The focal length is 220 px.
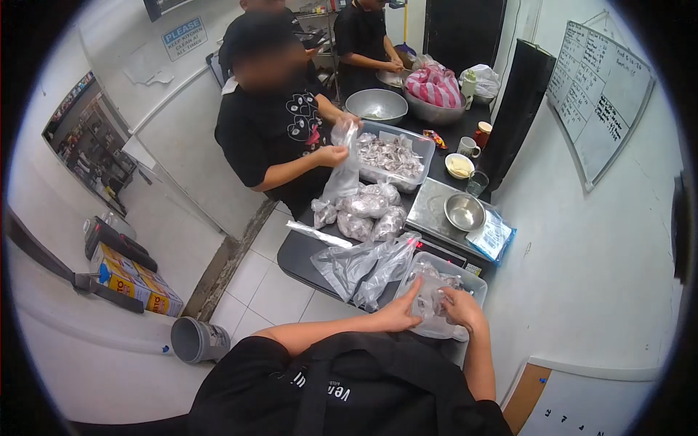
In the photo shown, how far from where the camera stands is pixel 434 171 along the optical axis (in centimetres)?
97.4

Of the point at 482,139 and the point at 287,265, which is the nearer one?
the point at 287,265

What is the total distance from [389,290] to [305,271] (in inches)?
12.04

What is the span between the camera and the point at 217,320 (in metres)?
1.42

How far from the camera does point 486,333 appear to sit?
333 millimetres

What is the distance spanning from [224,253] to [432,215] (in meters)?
1.50

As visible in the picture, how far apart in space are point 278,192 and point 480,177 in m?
0.86

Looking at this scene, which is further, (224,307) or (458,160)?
(224,307)

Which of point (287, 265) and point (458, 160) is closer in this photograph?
point (287, 265)

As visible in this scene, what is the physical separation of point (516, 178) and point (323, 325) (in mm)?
879

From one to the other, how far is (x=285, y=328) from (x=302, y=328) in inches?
1.39

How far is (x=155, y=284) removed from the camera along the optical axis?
1.19 m

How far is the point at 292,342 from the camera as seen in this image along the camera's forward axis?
345mm

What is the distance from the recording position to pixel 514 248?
0.59 m

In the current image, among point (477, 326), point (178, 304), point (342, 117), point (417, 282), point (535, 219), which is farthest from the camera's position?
point (178, 304)

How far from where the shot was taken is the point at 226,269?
152.2 centimetres

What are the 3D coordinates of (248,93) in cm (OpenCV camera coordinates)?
(-28.3, -38.2, 50.6)

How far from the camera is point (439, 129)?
1113 mm

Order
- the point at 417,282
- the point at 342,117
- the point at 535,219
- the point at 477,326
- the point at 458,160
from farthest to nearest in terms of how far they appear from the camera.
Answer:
the point at 458,160, the point at 342,117, the point at 535,219, the point at 417,282, the point at 477,326

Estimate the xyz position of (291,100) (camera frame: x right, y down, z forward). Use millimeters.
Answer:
(-185, -420, 632)

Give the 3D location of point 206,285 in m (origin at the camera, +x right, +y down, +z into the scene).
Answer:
(-1.078, 0.443, 1.418)

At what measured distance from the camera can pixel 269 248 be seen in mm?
1726

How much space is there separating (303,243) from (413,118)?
34.65 inches
